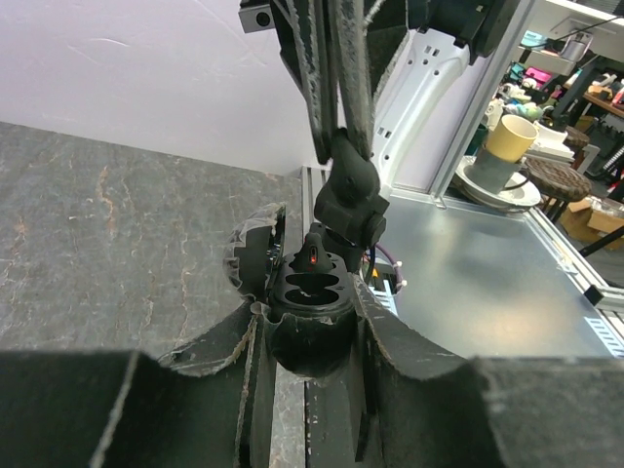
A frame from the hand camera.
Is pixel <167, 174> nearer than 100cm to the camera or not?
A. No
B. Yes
B
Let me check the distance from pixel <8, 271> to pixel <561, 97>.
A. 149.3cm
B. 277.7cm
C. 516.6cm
A
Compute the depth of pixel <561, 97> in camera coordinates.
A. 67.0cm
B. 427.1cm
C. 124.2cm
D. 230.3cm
C
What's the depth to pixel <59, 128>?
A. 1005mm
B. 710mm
B
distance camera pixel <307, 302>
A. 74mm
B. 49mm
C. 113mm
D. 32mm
C
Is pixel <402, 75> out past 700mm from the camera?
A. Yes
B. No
B
